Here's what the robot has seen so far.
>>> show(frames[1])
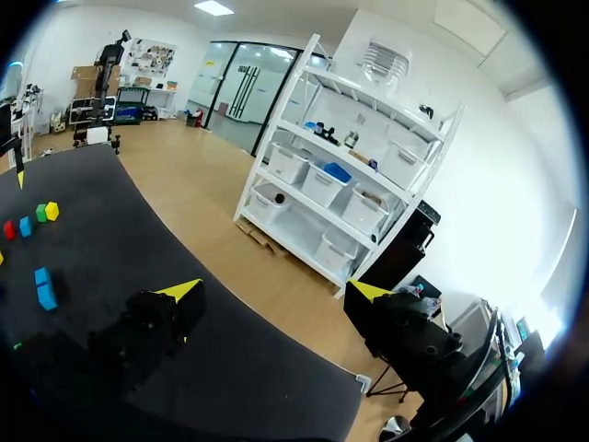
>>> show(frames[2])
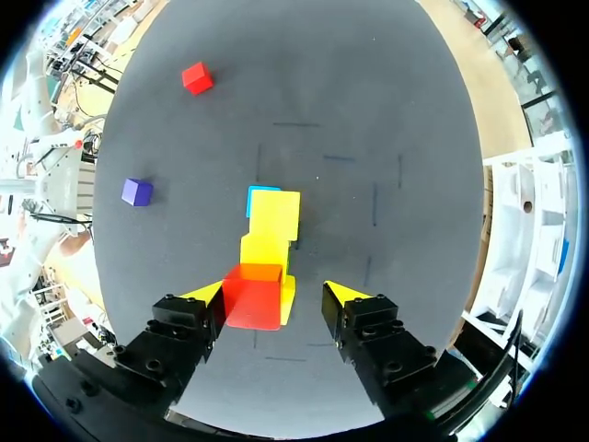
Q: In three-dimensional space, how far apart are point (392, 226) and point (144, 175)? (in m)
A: 0.33m
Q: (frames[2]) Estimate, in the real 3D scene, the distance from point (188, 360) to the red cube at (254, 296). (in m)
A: 0.05m
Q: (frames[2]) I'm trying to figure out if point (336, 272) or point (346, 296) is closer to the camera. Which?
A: point (346, 296)
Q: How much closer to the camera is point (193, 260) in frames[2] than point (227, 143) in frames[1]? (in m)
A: 3.36m
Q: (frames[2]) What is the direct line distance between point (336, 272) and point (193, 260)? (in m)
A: 0.17m
